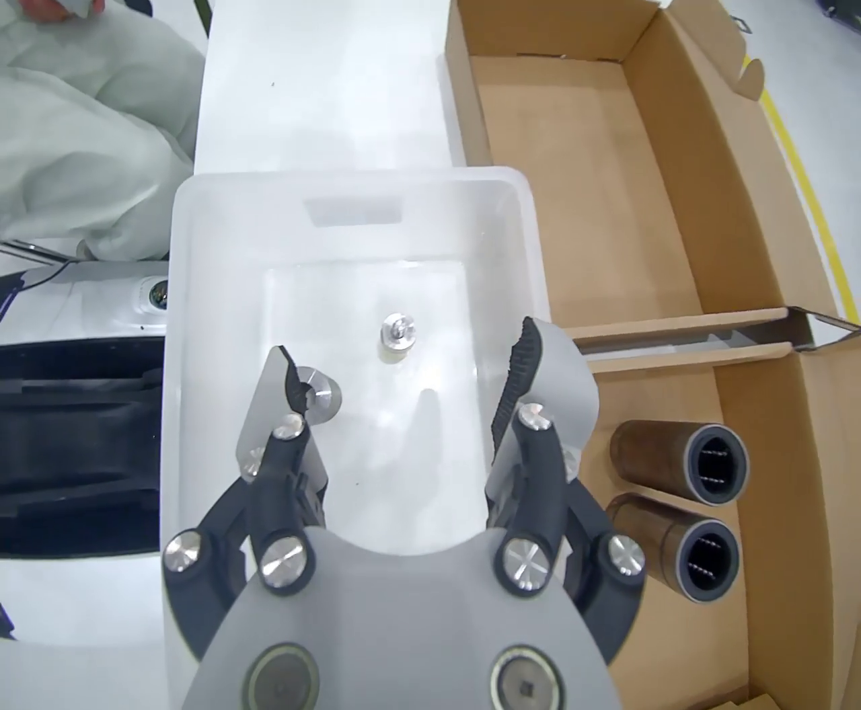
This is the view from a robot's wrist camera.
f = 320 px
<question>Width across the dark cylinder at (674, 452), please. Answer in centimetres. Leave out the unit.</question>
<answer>4.8</answer>
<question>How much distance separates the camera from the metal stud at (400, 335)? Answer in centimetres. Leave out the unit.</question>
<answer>21.2</answer>
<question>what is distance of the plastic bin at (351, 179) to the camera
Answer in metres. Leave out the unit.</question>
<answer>0.183</answer>
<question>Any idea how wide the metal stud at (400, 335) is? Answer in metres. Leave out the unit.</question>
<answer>0.023</answer>
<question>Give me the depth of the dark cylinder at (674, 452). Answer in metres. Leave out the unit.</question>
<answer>0.197</answer>
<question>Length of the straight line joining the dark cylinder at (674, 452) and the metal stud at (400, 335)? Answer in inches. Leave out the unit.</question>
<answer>7.6</answer>
